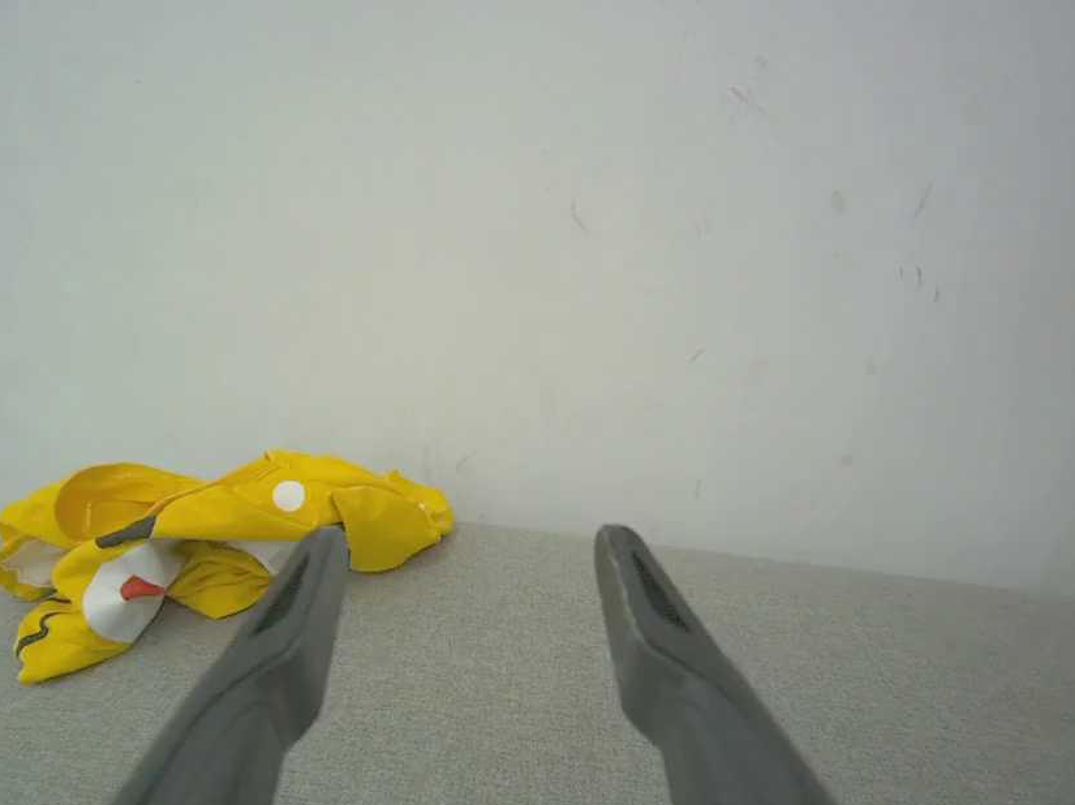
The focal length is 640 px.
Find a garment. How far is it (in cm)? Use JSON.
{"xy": [129, 536], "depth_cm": 31.2}
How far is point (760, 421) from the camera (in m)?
0.58
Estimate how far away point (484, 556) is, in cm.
44.9
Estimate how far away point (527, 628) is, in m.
0.37
